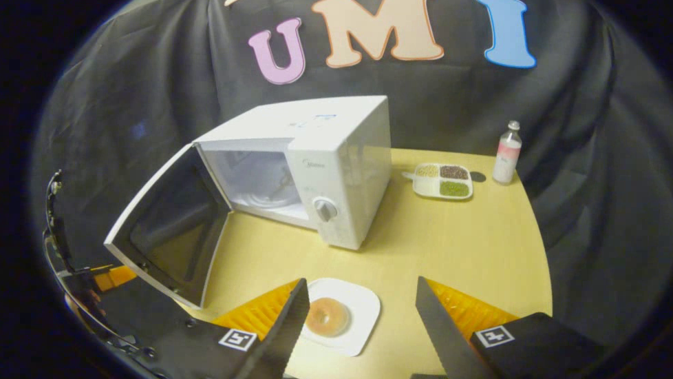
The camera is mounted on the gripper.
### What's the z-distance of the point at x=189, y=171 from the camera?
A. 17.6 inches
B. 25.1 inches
A. 17.6 inches

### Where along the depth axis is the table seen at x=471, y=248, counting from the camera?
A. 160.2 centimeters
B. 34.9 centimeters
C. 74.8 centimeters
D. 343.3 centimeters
B. 34.9 centimeters

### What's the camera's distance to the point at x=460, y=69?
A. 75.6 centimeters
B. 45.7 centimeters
B. 45.7 centimeters

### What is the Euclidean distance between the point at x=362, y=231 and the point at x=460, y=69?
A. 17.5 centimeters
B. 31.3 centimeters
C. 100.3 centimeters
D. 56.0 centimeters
D. 56.0 centimeters

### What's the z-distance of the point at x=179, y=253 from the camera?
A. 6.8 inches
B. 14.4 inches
B. 14.4 inches

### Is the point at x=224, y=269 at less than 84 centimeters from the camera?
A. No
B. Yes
B. Yes

